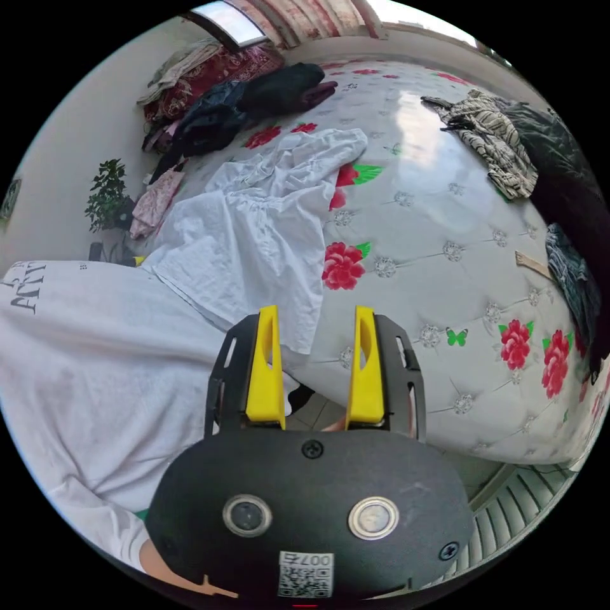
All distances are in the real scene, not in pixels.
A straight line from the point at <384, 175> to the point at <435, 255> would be 0.226 meters long.
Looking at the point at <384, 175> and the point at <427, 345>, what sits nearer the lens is the point at <427, 345>.
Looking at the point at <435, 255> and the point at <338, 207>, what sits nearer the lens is the point at <435, 255>.
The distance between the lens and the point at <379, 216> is 0.316 meters.
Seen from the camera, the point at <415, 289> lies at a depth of 0.282 meters.
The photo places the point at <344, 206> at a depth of 0.344 meters.
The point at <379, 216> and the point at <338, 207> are 0.092 meters apart.
